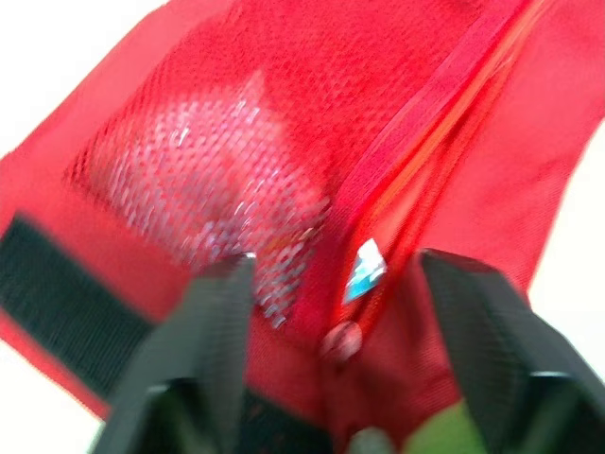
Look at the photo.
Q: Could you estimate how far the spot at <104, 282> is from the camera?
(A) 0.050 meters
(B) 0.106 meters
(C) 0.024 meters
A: (B) 0.106 meters
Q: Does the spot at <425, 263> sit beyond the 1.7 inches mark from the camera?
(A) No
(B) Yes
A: (B) Yes
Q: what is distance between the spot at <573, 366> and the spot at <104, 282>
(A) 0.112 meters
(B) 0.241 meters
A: (A) 0.112 meters
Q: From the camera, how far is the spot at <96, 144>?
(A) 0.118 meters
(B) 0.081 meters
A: (A) 0.118 meters
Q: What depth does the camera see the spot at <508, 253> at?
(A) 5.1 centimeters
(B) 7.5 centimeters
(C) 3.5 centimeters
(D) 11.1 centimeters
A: (D) 11.1 centimeters
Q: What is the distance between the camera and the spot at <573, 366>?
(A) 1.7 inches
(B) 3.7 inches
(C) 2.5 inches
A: (C) 2.5 inches
